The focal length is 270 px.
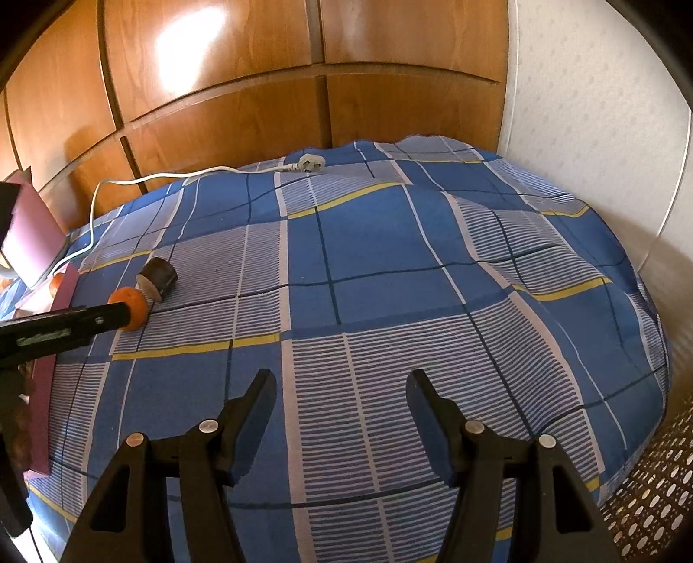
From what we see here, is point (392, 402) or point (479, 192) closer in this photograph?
point (392, 402)

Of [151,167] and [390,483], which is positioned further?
[151,167]

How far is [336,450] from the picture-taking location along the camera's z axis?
0.122 meters

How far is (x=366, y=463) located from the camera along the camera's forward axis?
0.116 meters

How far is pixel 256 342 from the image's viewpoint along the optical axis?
0.570ft

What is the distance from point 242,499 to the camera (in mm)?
102

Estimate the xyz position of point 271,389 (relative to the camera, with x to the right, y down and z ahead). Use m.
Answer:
(-0.029, 0.037, 0.106)

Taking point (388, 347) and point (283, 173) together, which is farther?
point (283, 173)

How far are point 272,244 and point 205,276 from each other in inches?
2.80

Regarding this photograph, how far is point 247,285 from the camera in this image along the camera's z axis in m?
0.212

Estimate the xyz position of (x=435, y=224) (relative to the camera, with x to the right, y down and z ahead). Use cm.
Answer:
(8.9, -7.4, 23.5)

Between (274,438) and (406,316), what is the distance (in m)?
0.116

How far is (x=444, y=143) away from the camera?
1.329 ft

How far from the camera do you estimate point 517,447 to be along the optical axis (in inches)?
2.45

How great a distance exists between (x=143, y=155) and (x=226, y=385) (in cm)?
49.4

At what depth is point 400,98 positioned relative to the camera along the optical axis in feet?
1.215
